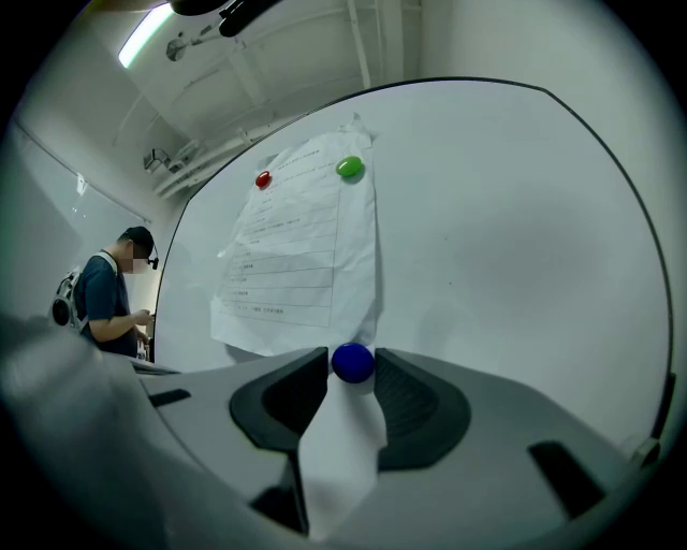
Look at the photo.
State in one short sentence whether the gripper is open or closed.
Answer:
The gripper is closed around a blue magnet.
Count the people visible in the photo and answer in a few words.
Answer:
One person
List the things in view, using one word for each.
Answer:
Whiteboard, paper, magnets, person, gripper, light
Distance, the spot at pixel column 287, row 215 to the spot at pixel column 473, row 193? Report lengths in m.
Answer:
Around 0.189 m.
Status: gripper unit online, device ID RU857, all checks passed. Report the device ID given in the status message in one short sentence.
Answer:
The device ID is RU857.
